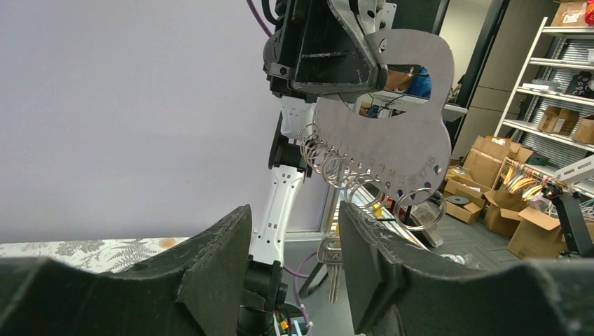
> If you want to line up with the thin silvery metal plate at pixel x=398, y=146, is it a left or a right move?
Right.
> Tell me the along-axis distance from the gripper's tips to the thin silvery metal plate at pixel x=398, y=146.
2.3 cm.
